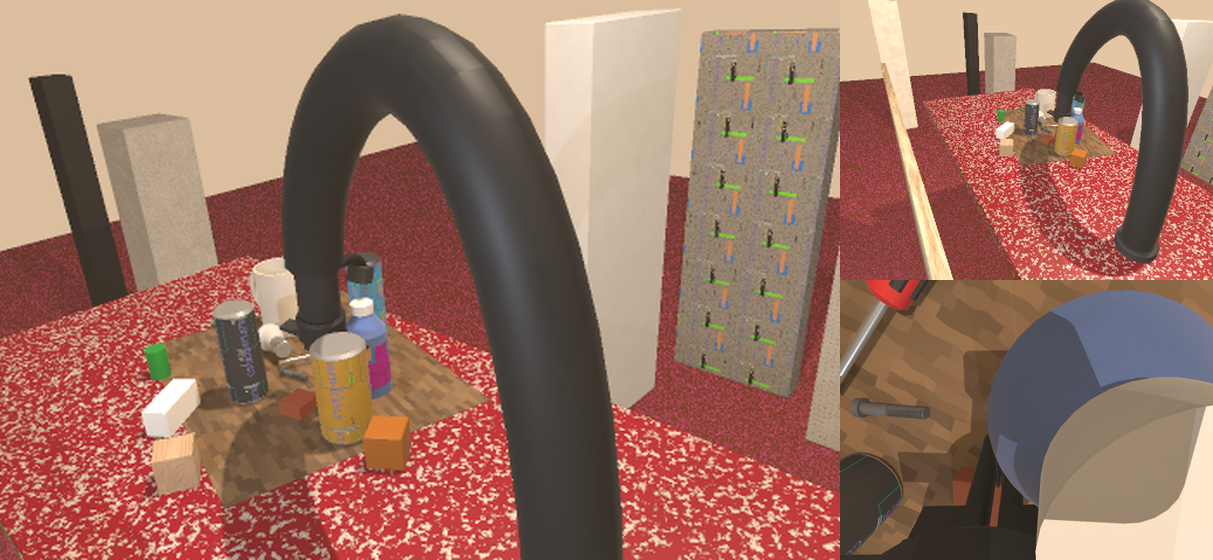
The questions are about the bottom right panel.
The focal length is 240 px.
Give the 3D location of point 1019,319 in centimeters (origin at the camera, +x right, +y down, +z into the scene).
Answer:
(-0.4, -5.7, 13.5)

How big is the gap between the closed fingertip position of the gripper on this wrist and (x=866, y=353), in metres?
0.10

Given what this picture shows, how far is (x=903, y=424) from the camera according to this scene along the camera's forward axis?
16.2 cm

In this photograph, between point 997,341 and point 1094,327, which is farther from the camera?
point 997,341

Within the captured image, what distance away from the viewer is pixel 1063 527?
20 mm

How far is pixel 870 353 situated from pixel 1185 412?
177 mm

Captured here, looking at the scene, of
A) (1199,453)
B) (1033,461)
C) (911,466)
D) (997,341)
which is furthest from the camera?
(911,466)

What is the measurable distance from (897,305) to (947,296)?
0.03 metres

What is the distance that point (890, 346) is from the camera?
0.481ft

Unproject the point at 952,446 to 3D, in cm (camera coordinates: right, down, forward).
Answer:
(-5.1, 1.8, 16.4)

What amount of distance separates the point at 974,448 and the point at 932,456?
32 mm

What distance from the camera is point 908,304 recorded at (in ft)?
0.42

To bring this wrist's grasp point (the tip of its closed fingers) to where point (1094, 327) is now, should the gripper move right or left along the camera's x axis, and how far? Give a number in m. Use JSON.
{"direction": "right", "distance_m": 0.026}

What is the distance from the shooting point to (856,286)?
0.14 meters

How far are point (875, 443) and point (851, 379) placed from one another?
46 mm

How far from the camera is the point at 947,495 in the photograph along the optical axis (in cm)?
17.6

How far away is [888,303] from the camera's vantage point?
12.1 cm

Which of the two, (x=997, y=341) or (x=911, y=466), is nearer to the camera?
(x=997, y=341)

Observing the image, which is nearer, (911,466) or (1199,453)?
(1199,453)

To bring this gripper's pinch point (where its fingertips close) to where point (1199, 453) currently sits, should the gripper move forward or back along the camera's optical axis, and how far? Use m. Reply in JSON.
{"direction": "back", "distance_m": 0.127}

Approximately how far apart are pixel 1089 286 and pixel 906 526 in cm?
21.2

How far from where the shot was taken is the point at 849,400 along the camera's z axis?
16.1 centimetres

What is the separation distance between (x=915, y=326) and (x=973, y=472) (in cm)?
9.8

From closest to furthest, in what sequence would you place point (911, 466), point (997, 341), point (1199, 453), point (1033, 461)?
point (1199, 453)
point (1033, 461)
point (997, 341)
point (911, 466)

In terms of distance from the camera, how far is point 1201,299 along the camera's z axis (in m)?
0.12

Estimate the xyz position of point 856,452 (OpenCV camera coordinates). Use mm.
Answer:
(-124, 24, 173)

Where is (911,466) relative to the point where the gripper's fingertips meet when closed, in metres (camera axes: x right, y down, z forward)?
(-0.069, 0.019, 0.028)
